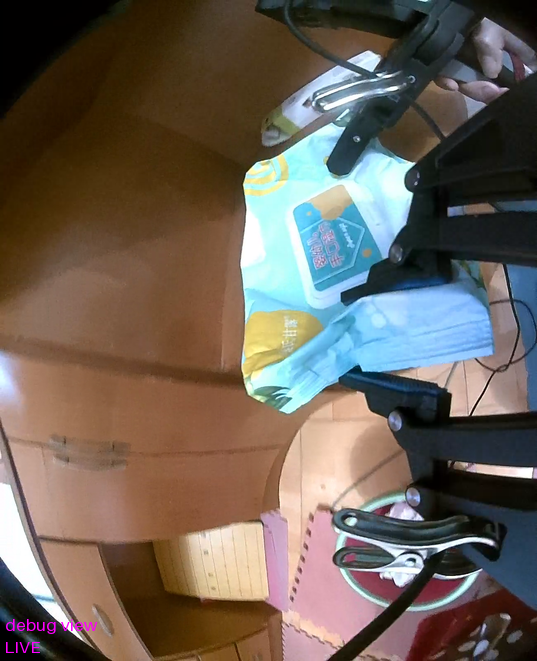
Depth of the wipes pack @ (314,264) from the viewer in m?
0.152m
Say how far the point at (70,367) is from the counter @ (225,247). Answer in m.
0.247m
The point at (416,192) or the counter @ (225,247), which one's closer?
The point at (416,192)
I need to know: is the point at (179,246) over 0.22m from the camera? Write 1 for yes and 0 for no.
1
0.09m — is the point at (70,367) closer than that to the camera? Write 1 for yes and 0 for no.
0
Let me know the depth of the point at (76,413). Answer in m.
0.284m
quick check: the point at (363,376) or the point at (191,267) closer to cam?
The point at (363,376)
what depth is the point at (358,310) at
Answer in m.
0.107m
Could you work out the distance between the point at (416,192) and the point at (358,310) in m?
0.056m
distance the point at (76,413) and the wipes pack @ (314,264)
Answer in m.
0.398m
